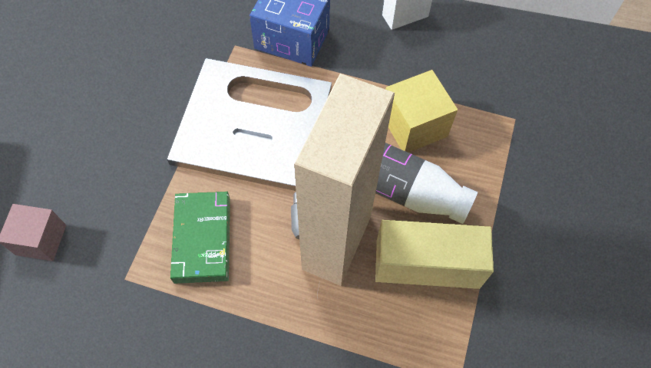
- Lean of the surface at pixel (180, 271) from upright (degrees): 90°
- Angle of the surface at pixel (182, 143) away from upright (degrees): 90°
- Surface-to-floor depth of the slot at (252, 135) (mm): 6 mm
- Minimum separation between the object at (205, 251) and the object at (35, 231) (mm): 96 mm
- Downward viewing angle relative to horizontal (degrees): 64°
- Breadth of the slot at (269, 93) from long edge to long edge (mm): 29 mm
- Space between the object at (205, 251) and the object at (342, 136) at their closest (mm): 61 mm
